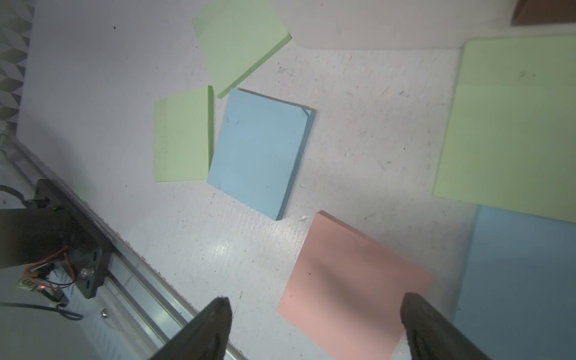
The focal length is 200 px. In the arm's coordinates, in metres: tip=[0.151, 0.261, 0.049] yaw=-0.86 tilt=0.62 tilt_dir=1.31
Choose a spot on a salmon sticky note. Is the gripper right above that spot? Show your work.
Salmon sticky note: pixel (351, 280)
Where the gripper would land: (329, 271)
Offset right in the image ≈ 0.014 m
Offset up in the image ≈ -0.004 m
Image right, in the arm's axes = (cos(yaw), sin(yaw)) = (cos(-0.86), sin(-0.86)) = (0.652, -0.758)
Image up, in the arm's axes = (-sin(yaw), cos(yaw)) = (0.758, 0.652)
Move = offset right × image right + offset up × image up = 0.014 × (0.652, -0.758) + (-0.004) × (0.758, 0.652) = (0.006, -0.013) m
New position = tip + move = (0.151, 0.261) + (0.006, -0.013) = (0.157, 0.248) m
Length of the move = √(0.006² + (-0.013)²) = 0.014 m
Lined up (within 0.02 m)? 0.014 < 0.02, so yes
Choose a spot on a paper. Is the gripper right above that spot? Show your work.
Paper: pixel (508, 150)
Where the gripper would land: (329, 271)
Offset right in the image ≈ 0.090 m
Offset up in the image ≈ 0.068 m
Image right, in the arm's axes = (cos(yaw), sin(yaw)) = (cos(-0.86), sin(-0.86)) = (0.652, -0.758)
Image up, in the arm's axes = (-sin(yaw), cos(yaw)) = (0.758, 0.652)
Move = offset right × image right + offset up × image up = 0.090 × (0.652, -0.758) + 0.068 × (0.758, 0.652) = (0.110, -0.024) m
New position = tip + move = (0.151, 0.261) + (0.110, -0.024) = (0.261, 0.237) m
Length of the move = √(0.110² + (-0.024)²) = 0.113 m
Lined up (within 0.02 m)? 0.113 ≥ 0.02, so no
